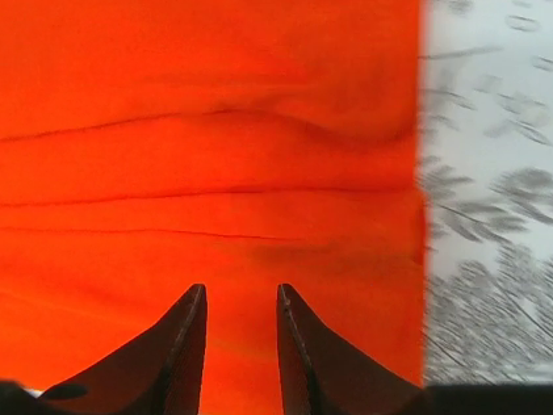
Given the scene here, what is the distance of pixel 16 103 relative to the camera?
0.732ft

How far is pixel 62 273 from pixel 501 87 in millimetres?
203

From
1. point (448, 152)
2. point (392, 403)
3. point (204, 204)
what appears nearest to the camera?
point (392, 403)

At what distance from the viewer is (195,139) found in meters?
0.208

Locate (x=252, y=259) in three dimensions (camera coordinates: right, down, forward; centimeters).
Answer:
(-1.0, 2.2, 21.4)

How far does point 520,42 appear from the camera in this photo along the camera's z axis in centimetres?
17.5

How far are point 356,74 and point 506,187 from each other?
66mm

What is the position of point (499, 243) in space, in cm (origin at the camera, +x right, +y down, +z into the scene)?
(8.1, 1.3, 19.1)

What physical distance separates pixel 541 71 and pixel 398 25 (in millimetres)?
49

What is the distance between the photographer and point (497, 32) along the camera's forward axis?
0.175 metres

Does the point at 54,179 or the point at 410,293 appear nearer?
the point at 410,293

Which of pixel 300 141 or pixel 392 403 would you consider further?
pixel 300 141

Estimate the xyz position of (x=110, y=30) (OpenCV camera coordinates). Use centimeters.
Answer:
(-6.7, -7.1, 20.6)

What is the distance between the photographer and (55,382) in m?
0.262

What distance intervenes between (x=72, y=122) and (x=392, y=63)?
0.133m

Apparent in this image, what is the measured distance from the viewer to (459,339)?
0.204 m

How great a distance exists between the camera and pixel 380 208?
7.68 inches

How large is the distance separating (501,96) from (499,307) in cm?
7.8

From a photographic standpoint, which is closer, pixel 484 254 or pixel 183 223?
pixel 484 254

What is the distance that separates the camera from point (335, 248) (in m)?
0.203

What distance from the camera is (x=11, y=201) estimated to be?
23.7 centimetres

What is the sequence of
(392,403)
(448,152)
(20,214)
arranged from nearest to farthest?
(392,403) < (448,152) < (20,214)
